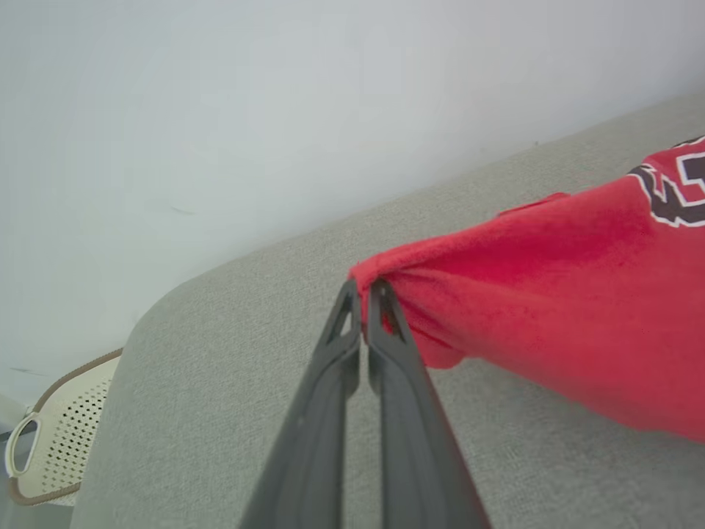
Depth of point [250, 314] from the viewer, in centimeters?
29.1 cm
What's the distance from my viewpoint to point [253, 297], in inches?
12.1 in
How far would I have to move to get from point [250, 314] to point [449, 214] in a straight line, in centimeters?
19.6 cm
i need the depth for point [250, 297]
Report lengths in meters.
0.310 m
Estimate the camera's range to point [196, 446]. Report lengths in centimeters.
21.6 cm
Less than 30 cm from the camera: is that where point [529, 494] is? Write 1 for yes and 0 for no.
1
